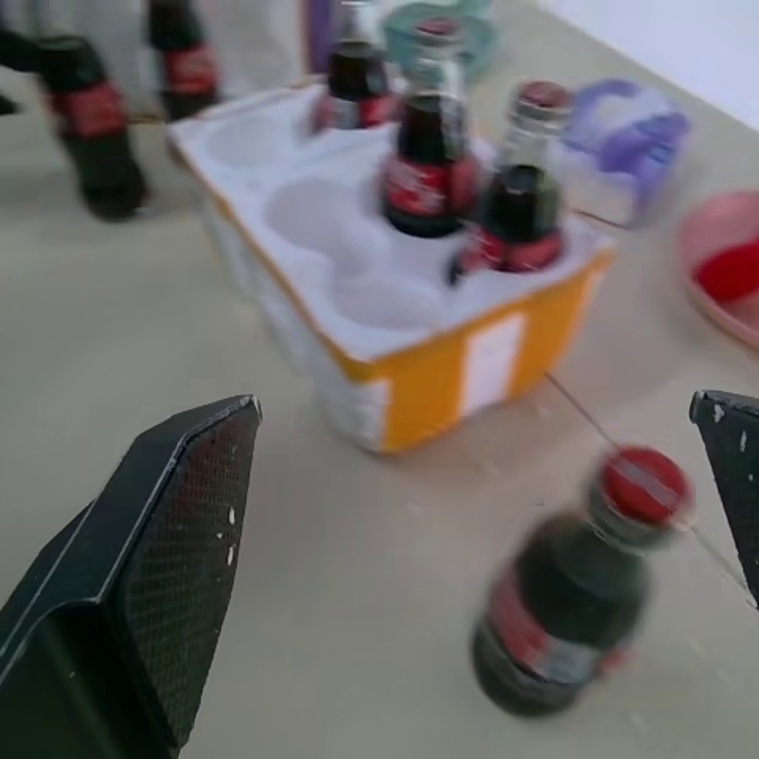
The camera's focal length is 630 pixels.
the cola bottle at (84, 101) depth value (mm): 439
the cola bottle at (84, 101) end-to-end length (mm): 137
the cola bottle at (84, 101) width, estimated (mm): 50
